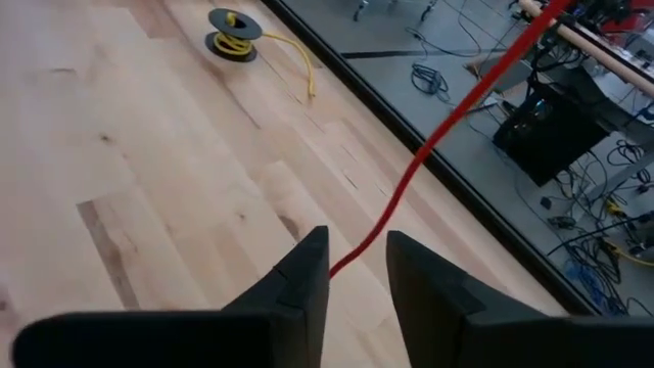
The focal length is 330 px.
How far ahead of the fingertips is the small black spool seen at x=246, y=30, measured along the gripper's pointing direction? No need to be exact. Still 0.37 meters.
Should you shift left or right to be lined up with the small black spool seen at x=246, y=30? I'd say left.
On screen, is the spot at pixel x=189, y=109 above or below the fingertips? In the shot, the spot at pixel x=189, y=109 is above the fingertips.
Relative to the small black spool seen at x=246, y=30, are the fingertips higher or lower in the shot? The fingertips are lower in the shot.
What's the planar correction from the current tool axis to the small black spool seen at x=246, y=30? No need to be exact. Shift 0.12 meters left and 0.09 meters up.
